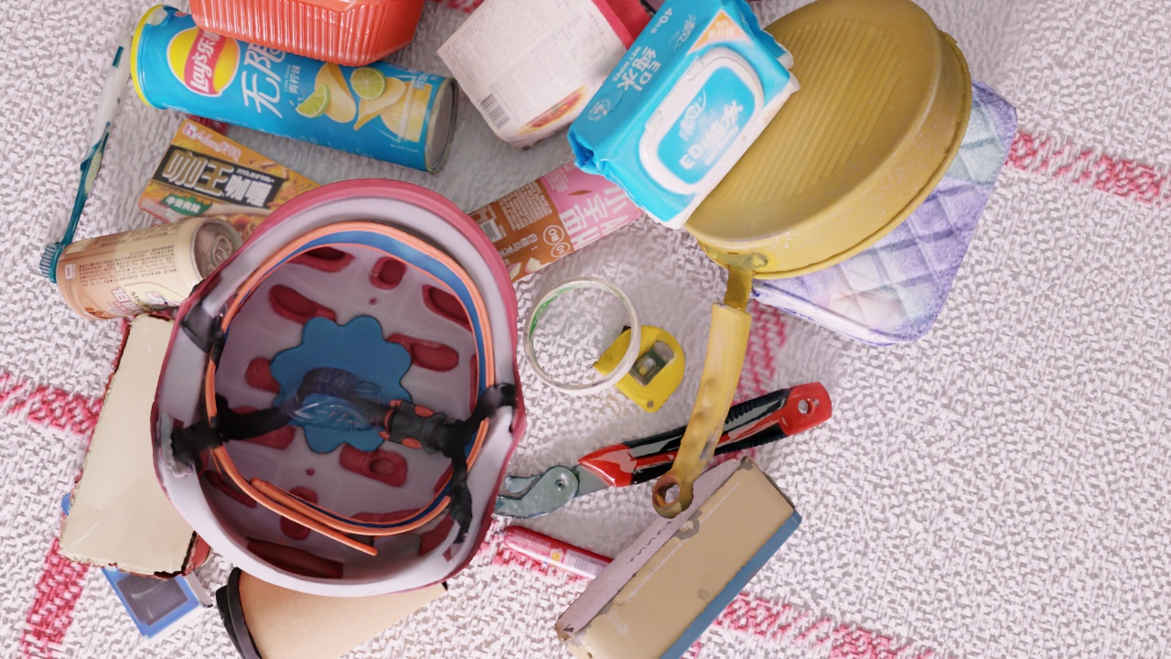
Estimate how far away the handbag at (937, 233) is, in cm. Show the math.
Edges: (788, 312), (1013, 106)
True span across the view ≈ 21.4 cm
Span in pixels = √((1013 − 788)² + (312 − 106)²) = 305 px
Focal length ≈ 840 px
Distance = focal length × true span ÷ span in pixels = 840 × 21.4 ÷ 305 = 58.9 cm
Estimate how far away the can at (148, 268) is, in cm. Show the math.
Edges: (54, 279), (243, 241)
True span across the view ≈ 13.3 cm
Span in pixels = √((243 − 54)² + (279 − 241)²) = 193 px
Distance = focal length × true span ÷ span in pixels = 840 × 13.3 ÷ 193 = 57.9 cm
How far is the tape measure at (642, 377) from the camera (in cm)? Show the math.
Edges: (615, 338), (676, 388)
True span across the view ≈ 5.7 cm
Span in pixels = √((676 − 615)² + (388 − 338)²) = 79 px
Distance = focal length × true span ÷ span in pixels = 840 × 5.7 ÷ 79 = 60.6 cm
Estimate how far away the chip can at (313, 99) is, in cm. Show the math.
Edges: (131, 48), (455, 128)
True span across the view ≈ 23.5 cm
Span in pixels = √((455 − 131)² + (128 − 48)²) = 334 px
Distance = focal length × true span ÷ span in pixels = 840 × 23.5 ÷ 334 = 59.1 cm
